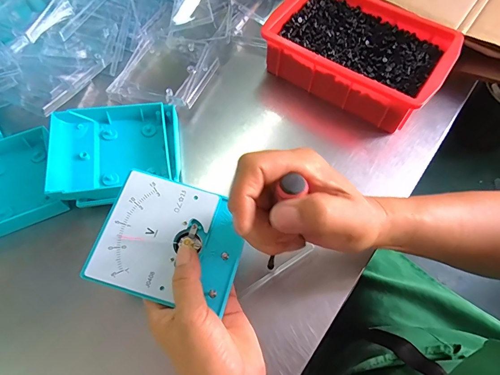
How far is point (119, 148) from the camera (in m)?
0.338
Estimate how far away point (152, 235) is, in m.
0.264
